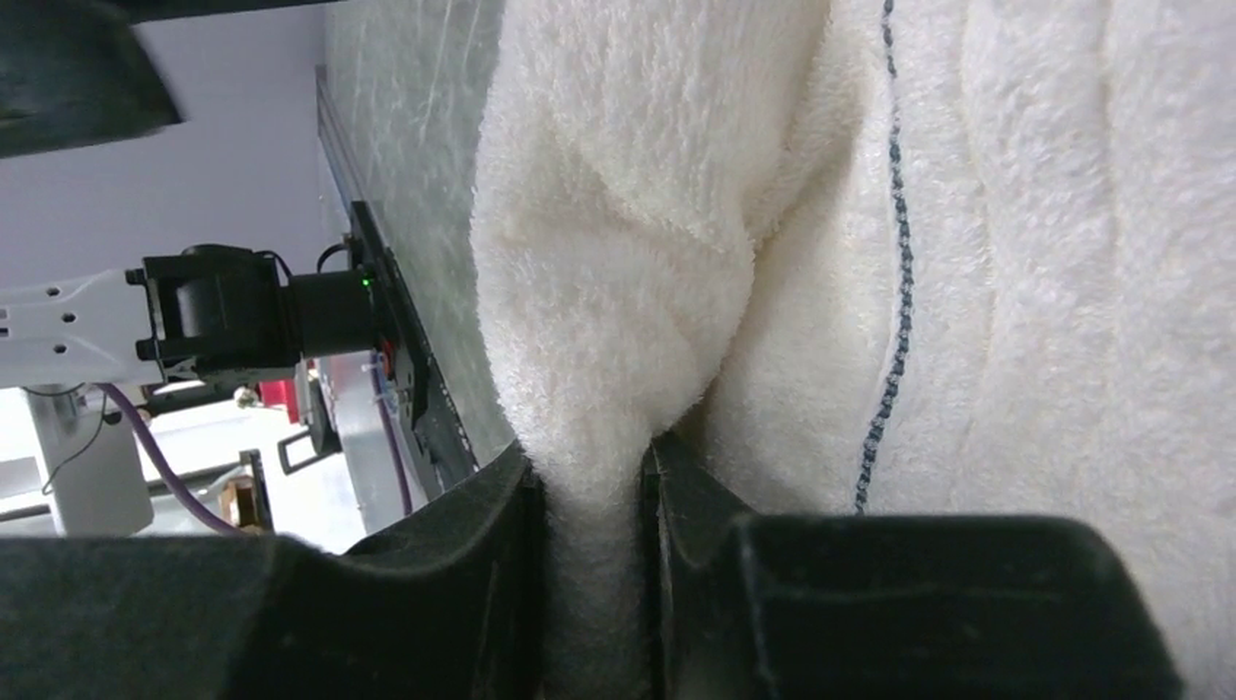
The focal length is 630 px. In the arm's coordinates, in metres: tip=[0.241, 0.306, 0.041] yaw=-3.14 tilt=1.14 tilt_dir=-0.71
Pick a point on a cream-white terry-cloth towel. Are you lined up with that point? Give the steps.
Cream-white terry-cloth towel: at (856, 215)
Going straight down, the gripper lands at: (710, 404)
Error right in the picture ≈ 0.045 m
Error up in the picture ≈ 0.049 m
Picture right, in the arm's axes = (cos(yaw), sin(yaw)) = (cos(-3.14), sin(-3.14)) = (-1.000, -0.002)
Picture up, in the arm's axes = (-sin(yaw), cos(yaw)) = (0.002, -1.000)
Move = error right × picture right + error up × picture up = 0.045 × (-1.000, -0.002) + 0.049 × (0.002, -1.000) = (-0.045, -0.049) m
Goal = tip + move = (0.241, 0.306) + (-0.045, -0.049) = (0.196, 0.257) m
Distance to move = √((-0.045)² + (-0.049)²) = 0.067 m
Lined up (within 0.02 m)? 0.067 ≥ 0.02, so no
